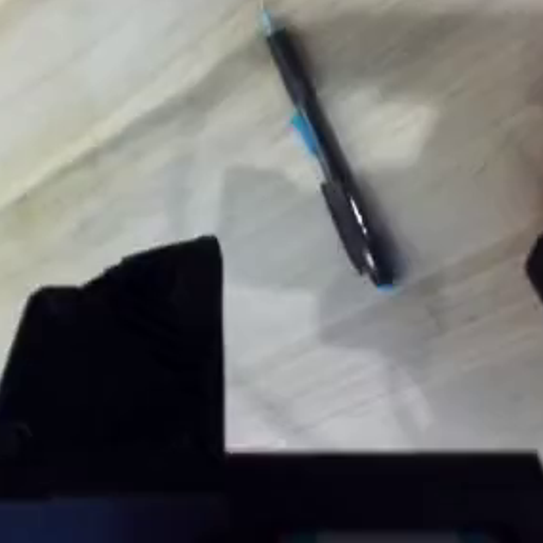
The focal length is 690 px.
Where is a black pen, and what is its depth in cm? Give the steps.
Location: (366, 246)
Endpoints: (261, 16), (385, 287)
Size in pixels = √((385 − 261)² + (287 − 16)²) = 298 px
True size ≈ 13.9 cm
Distance from the camera = focal length × true size ÷ size in pixels = 690 × 13.9 ÷ 298 = 32.2 cm
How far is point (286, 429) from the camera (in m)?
0.348
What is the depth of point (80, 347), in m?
0.143
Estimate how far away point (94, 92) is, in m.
0.357
